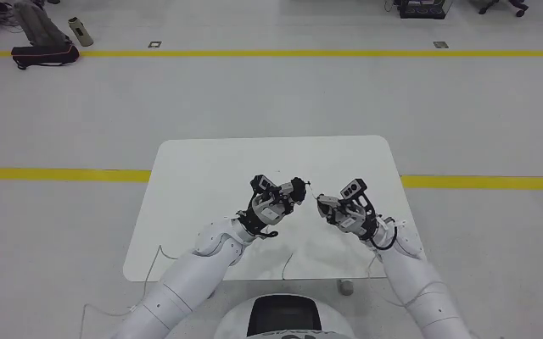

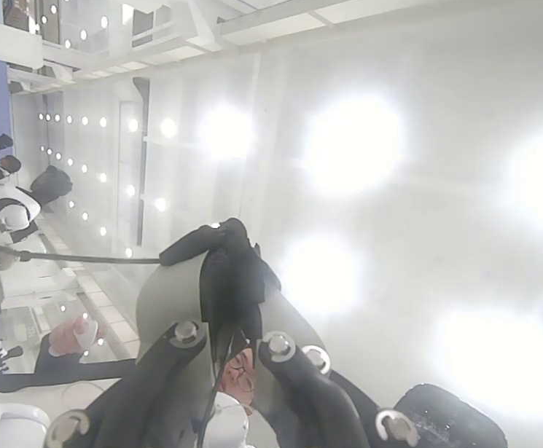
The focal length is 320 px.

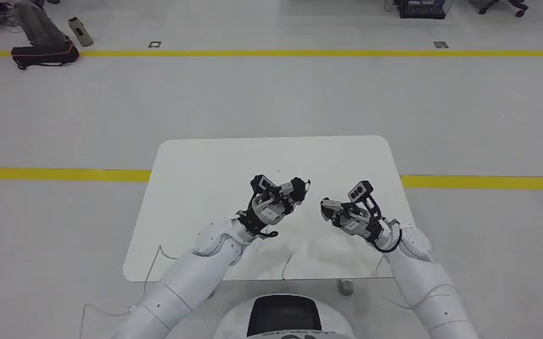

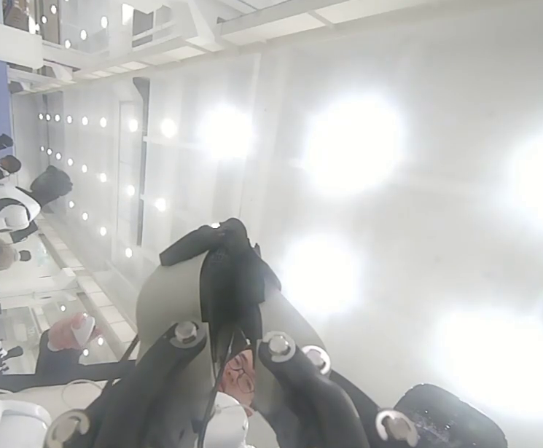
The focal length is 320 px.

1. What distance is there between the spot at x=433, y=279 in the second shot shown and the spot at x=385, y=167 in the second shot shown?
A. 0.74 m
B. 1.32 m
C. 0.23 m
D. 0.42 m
B.
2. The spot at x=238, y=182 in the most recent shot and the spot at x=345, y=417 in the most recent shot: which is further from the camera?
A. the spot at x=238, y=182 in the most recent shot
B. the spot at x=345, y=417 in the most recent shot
A.
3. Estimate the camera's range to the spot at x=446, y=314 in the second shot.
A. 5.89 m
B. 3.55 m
B.
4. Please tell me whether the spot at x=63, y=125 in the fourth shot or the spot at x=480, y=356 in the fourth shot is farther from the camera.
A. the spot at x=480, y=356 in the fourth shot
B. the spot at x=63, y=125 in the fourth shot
B.
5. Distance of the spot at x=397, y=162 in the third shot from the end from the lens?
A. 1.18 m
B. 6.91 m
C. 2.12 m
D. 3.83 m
D.
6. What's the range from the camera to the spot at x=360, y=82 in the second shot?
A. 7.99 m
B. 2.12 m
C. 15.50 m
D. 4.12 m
D.
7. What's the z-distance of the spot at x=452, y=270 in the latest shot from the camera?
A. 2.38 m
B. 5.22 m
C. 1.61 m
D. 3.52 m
D.
